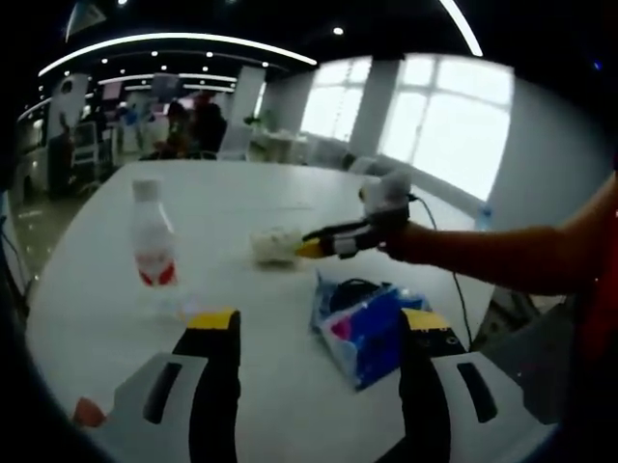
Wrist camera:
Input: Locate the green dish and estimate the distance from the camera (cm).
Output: No green dish in view
